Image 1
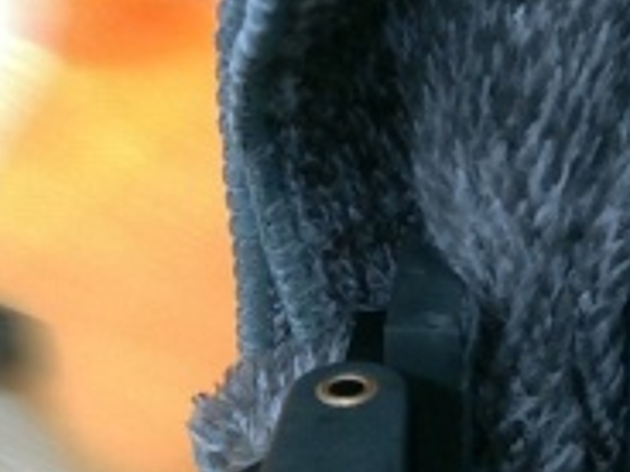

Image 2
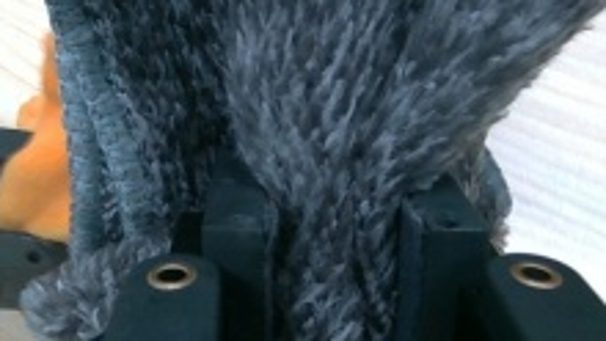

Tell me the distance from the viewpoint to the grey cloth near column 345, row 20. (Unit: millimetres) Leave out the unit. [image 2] 75
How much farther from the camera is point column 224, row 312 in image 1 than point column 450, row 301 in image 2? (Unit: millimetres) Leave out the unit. 173
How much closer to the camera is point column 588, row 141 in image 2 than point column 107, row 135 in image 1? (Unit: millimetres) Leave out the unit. 65
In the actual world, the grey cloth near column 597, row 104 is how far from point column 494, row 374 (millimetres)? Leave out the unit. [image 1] 31
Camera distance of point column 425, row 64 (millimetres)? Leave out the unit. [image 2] 75
